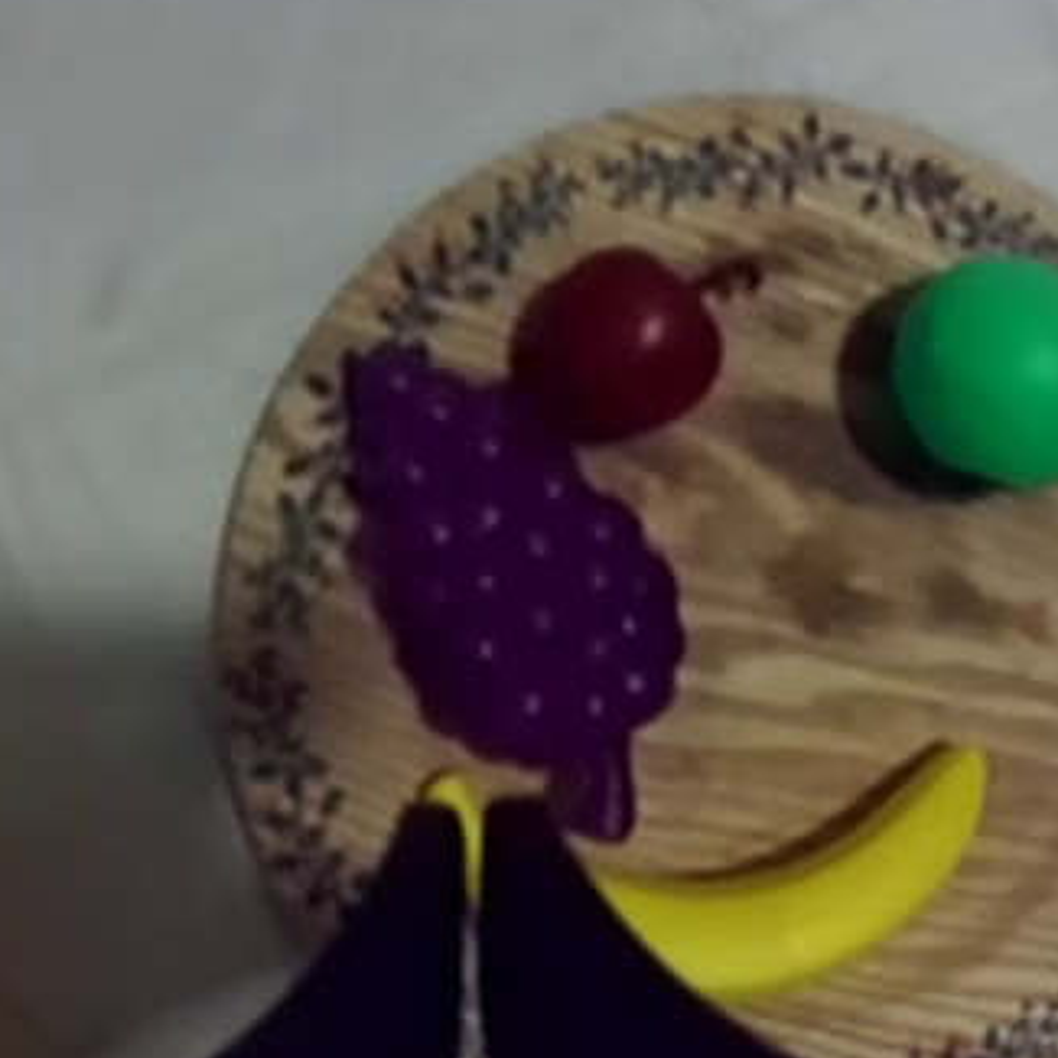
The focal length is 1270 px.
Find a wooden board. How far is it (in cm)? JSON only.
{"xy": [1027, 623], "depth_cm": 35.6}
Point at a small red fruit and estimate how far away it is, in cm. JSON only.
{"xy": [616, 330], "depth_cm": 31.9}
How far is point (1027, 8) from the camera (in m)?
0.382
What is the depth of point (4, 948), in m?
0.343
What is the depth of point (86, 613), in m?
0.354
